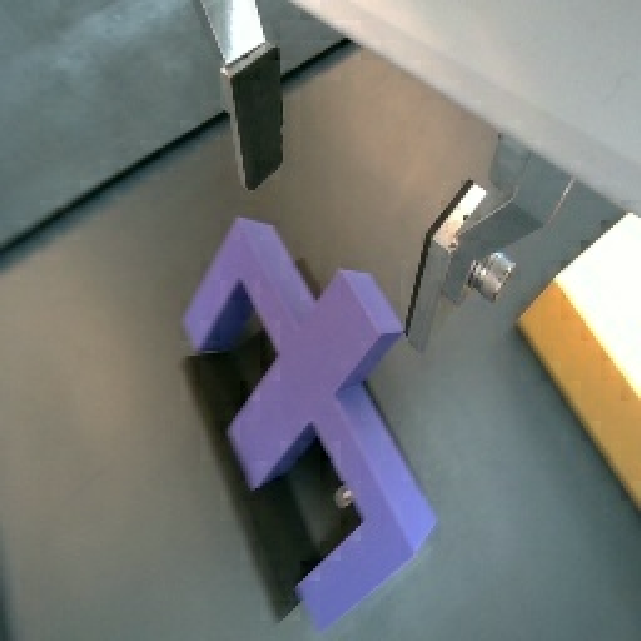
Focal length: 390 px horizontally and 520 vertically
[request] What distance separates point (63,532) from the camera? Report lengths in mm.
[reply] 241
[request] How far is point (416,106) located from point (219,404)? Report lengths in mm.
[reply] 244
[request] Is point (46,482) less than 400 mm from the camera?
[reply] Yes.
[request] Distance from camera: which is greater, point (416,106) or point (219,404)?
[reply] point (416,106)
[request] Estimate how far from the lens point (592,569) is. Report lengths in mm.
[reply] 227
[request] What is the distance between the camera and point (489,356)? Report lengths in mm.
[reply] 265
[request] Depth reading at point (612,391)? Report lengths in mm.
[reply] 217
